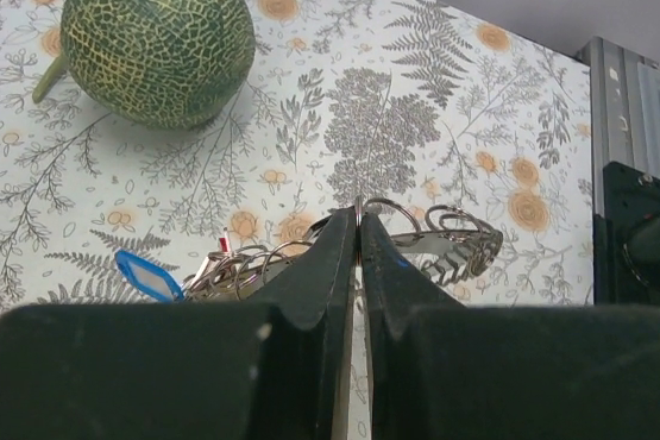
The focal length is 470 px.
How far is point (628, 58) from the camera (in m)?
0.57
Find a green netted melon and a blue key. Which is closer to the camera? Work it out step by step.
Green netted melon: pixel (159, 31), depth ~ 26.2 cm
Blue key: pixel (145, 276), depth ~ 29.4 cm
Depths: 26.2 < 29.4
Answer: green netted melon
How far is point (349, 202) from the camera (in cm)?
36.4
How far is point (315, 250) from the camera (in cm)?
10.7
